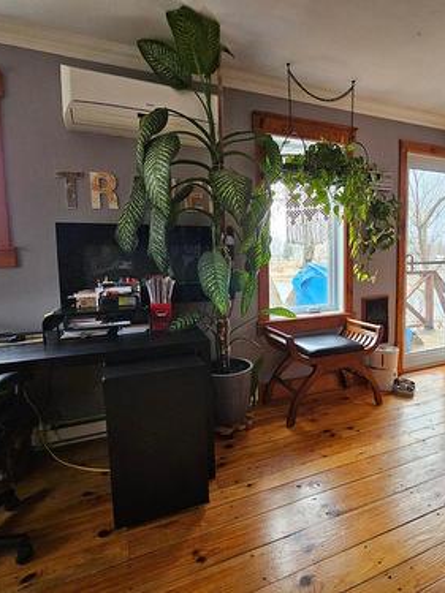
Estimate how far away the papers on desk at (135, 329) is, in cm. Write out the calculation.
Edge pixels: (119, 331), (149, 328)
True size ≈ 15.9 cm
Size in the image = √((149 − 119)² + (331 − 328)²) = 30 px
Focal length ≈ 360 px
Distance from the camera = focal length × true size / size in the image = 360 × 15.9 / 30 = 190.8 cm
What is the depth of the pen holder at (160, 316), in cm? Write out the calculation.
Edge pixels: (161, 302), (161, 330)
True size ≈ 15.2 cm
Size in the image = 330 − 302 = 28 px
Distance from the camera = focal length × true size / size in the image = 360 × 15.2 / 28 = 195.4 cm
